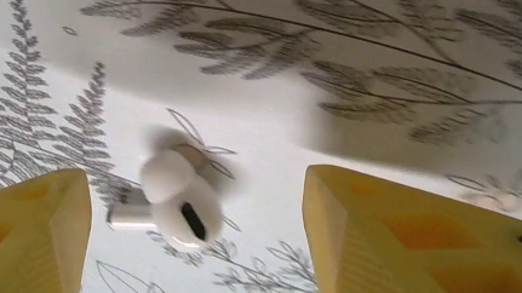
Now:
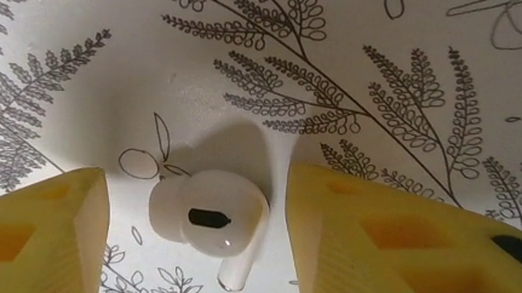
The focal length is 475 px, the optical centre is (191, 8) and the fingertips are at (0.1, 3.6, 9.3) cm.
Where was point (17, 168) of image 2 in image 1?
[117, 198]
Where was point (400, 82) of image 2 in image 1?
out of view
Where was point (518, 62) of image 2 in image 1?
out of view
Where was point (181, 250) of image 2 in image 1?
[268, 222]
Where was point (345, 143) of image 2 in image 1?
[320, 63]
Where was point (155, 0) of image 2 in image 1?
[109, 24]
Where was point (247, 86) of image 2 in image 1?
[210, 54]
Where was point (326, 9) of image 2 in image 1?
out of view
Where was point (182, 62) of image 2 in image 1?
[156, 60]
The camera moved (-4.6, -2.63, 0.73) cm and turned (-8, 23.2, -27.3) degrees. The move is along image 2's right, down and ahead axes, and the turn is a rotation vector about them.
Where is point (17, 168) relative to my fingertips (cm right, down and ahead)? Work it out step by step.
In image 1: (117, 198)
Lens distortion: small
Corrected for the turn = (117, 198) rotated by (8, -23.2, 27.3) degrees = (-173, 43)
Parallax in x = -173 − 17 = -190 px
Pixels from centre = -173 − 191 = -364 px
Depth = (focal length × move right − pixels from centre × move ahead) / parallax = (475 × (-4.6) − (-364) × 0.73) / (-190) = (-2185 − (-265.72)) / (-190) = -1919.28 / (-190) = 10.1 cm
Right of the camera = (x − centre x) × depth / focal length = (17 − 191) × 10.1 / 475 = -3.7 cm
Down from the camera = (y − centre y) × depth / focal length = (168 − 8) × 10.1 / 475 = 3.4 cm
Offset = (right, down, depth) − fingertips = (-3.7, 3.4, 10.1) − (0.1, 3.6, 9.3) = (-3.8, -0.2, 0.8) cm
Between the fingers? maybe
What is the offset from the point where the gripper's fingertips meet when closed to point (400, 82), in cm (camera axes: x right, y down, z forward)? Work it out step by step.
In image 1: out of view, so can't triangulate
Depth by eye ≈ 8.2 cm
Right of the camera = (x − centre x) × depth / focal length = (400 − 191) × 8.2 / 475 = 3.6 cm
Down from the camera = (y − centre y) × depth / focal length = (82 − 8) × 8.2 / 475 = 1.3 cm
Offset = (right, down, depth) − fingertips = (3.6, 1.3, 8.2) − (0.1, 3.6, 9.3) = (3.5, -2.3, -1.1) cm
Between the fingers? no
